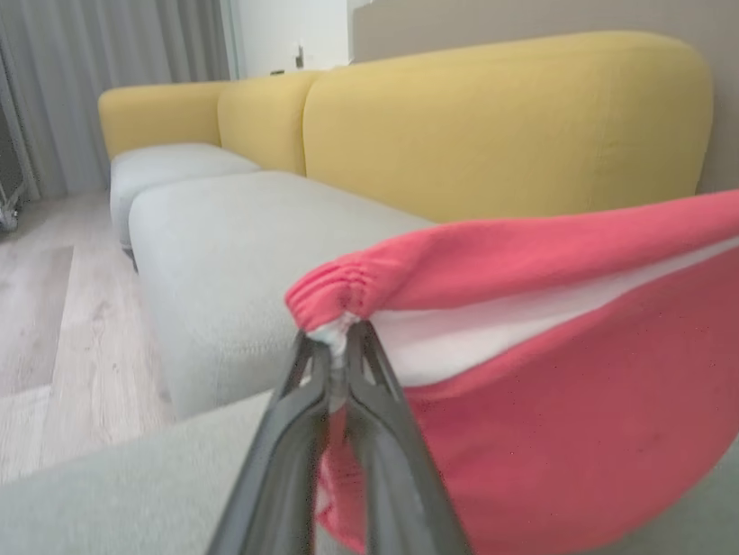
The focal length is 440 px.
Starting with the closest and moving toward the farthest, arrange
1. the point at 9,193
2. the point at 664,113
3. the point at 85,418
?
the point at 664,113, the point at 85,418, the point at 9,193

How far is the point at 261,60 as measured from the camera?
258.2 cm

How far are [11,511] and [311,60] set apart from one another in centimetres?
211.3

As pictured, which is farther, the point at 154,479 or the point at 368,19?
the point at 368,19

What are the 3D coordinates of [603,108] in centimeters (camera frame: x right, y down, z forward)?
(33.7, -24.4, 66.4)

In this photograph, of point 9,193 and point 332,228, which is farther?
point 9,193

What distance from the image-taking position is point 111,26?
2.729m

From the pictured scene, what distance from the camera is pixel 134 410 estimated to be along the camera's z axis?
87.2cm

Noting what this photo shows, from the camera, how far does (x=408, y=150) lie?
3.382 feet

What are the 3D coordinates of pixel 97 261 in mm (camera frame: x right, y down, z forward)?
(-1083, -64, 1669)

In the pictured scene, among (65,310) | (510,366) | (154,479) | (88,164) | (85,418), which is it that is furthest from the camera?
(88,164)

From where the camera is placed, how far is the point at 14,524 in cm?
24.1

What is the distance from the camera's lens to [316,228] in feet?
2.640

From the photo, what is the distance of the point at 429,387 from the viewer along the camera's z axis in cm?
12.5

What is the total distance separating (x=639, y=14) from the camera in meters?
0.865

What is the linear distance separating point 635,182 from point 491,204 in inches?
8.91

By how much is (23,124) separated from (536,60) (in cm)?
317.1

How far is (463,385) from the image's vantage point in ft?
0.417

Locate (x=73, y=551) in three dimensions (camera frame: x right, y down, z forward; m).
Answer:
(-0.166, 0.155, 0.224)

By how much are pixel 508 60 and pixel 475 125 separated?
4.62 inches

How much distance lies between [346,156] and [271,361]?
35.67 inches

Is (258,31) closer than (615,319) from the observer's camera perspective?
No

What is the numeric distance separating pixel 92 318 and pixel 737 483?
1436 mm
